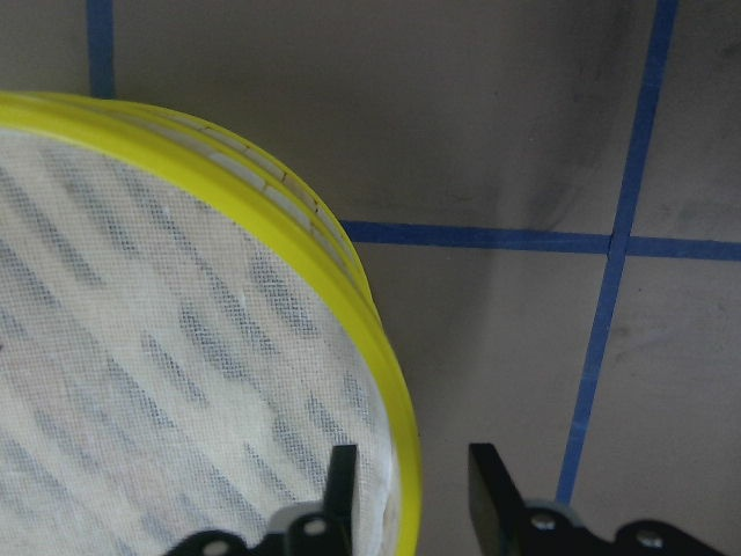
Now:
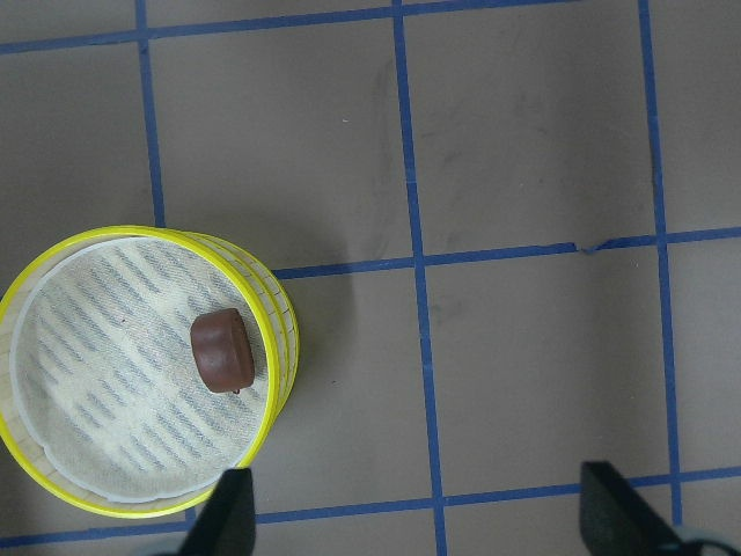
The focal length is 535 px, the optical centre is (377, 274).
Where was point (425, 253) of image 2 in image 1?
[634, 231]
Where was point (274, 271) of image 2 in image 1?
[347, 224]
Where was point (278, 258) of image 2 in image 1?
[357, 199]
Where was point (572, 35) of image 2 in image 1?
out of view
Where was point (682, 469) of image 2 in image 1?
out of view
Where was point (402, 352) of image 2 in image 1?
[545, 397]
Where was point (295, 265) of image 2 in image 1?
[390, 218]
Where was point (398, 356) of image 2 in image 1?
[537, 402]
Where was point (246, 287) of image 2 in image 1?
[378, 344]
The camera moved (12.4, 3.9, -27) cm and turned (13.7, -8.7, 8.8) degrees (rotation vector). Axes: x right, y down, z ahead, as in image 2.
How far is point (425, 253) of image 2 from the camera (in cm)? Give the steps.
Match in image 1: (634, 231)
Lens distortion: small
With the camera's turn undone = (634, 231) rotated by (-13.7, 8.7, -8.8) degrees = (742, 312)
Parallax in x = 742 - 425 = 317 px
Pixels from centre = 742 - 377 = 365 px
Depth = (focal length * move right - pixels from centre * move ahead) / parallax = (535 * 12.4 - 365 * (-27)) / 317 = (6634 - (-9855)) / 317 = 16489 / 317 = 52.0 cm
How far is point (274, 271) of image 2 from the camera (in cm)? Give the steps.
Match in image 1: (347, 224)
Lens distortion: small
With the camera's turn undone = (347, 224) rotated by (-13.7, 8.7, -8.8) degrees = (431, 351)
Parallax in x = 431 - 274 = 157 px
Pixels from centre = 431 - 377 = 54 px
Depth = (focal length * move right - pixels from centre * move ahead) / parallax = (535 * 12.4 - 54 * (-27)) / 157 = (6634 - (-1458)) / 157 = 8092 / 157 = 51.5 cm
